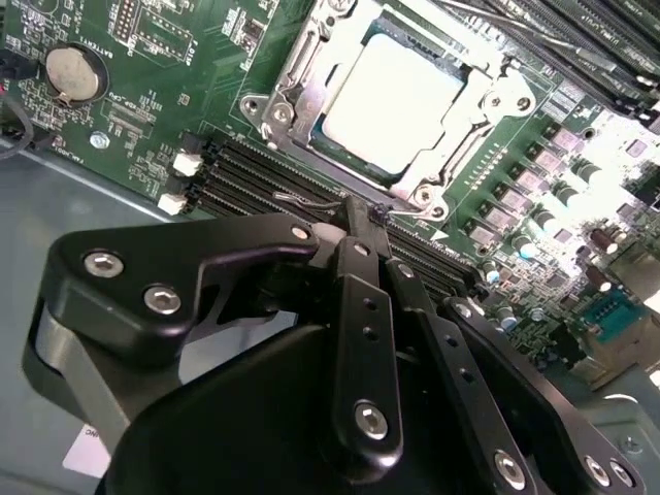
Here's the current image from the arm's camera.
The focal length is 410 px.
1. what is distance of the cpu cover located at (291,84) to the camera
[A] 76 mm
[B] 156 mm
[B]
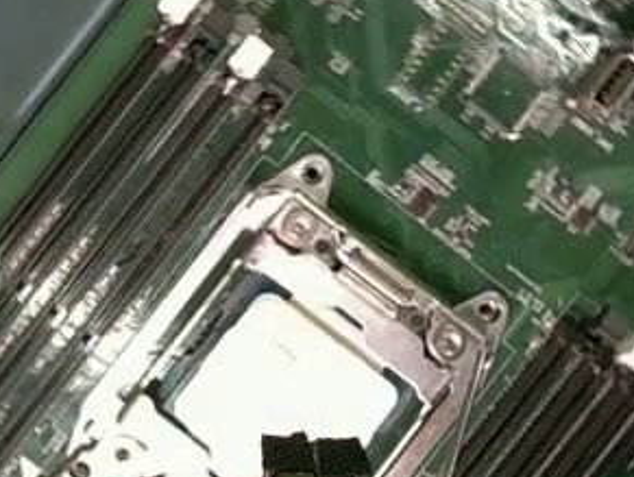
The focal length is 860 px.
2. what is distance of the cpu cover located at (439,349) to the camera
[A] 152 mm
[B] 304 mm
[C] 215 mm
[C]
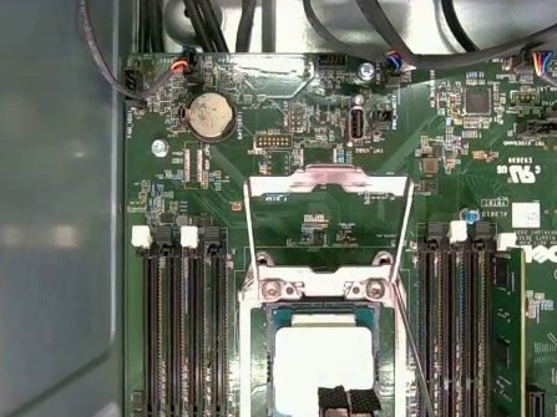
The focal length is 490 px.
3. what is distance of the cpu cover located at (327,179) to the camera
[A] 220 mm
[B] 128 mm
[A]
